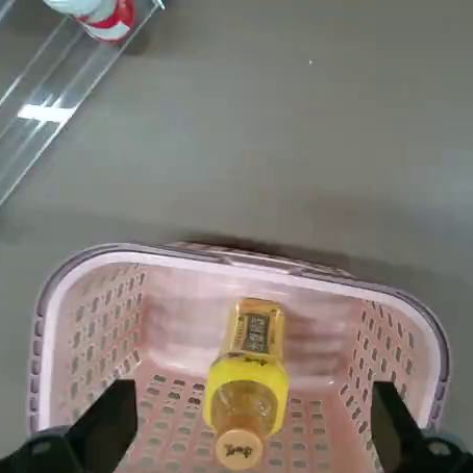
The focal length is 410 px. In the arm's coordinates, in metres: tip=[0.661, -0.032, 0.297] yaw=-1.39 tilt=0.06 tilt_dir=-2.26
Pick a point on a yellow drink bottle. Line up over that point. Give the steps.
Yellow drink bottle: at (247, 382)
Spot straight below the gripper: (265, 255)
Offset right in the image: about -0.011 m
Offset up in the image: about -0.060 m
Image right, in the arm's axes = (cos(yaw), sin(yaw)) = (cos(-1.39), sin(-1.39)) = (0.180, -0.984)
Image up, in the arm's axes = (-sin(yaw), cos(yaw)) = (0.984, 0.180)
Move = offset right * image right + offset up * image up = -0.011 * (0.180, -0.984) + (-0.060) * (0.984, 0.180) = (-0.061, 0.000) m
Target = tip + move = (0.661, -0.032) + (-0.061, 0.000) = (0.600, -0.032) m
Length of the move = sqrt((-0.061)^2 + 0.000^2) = 0.061 m
Already lined up (within 0.02 m)? 0.061 >= 0.02, so no
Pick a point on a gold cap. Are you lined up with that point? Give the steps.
Gold cap: at (238, 445)
Spot straight below the gripper: (265, 255)
Offset right in the image: about -0.016 m
Offset up in the image: about -0.079 m
Image right, in the arm's axes = (cos(yaw), sin(yaw)) = (cos(-1.39), sin(-1.39)) = (0.180, -0.984)
Image up, in the arm's axes = (-sin(yaw), cos(yaw)) = (0.984, 0.180)
Move = offset right * image right + offset up * image up = -0.016 * (0.180, -0.984) + (-0.079) * (0.984, 0.180) = (-0.081, 0.002) m
Target = tip + move = (0.661, -0.032) + (-0.081, 0.002) = (0.580, -0.030) m
Length of the move = sqrt((-0.081)^2 + 0.002^2) = 0.081 m
Lined up (within 0.02 m)? 0.081 >= 0.02, so no
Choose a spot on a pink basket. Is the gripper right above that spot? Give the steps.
Pink basket: at (133, 312)
Spot straight below the gripper: (265, 255)
Offset right in the image: about -0.138 m
Offset up in the image: about -0.052 m
Image right, in the arm's axes = (cos(yaw), sin(yaw)) = (cos(-1.39), sin(-1.39)) = (0.180, -0.984)
Image up, in the arm's axes = (-sin(yaw), cos(yaw)) = (0.984, 0.180)
Move = offset right * image right + offset up * image up = -0.138 * (0.180, -0.984) + (-0.052) * (0.984, 0.180) = (-0.076, 0.126) m
Target = tip + move = (0.661, -0.032) + (-0.076, 0.126) = (0.585, 0.094) m
Length of the move = sqrt((-0.076)^2 + 0.126^2) = 0.147 m
Lined up (within 0.02 m)? 0.147 >= 0.02, so no
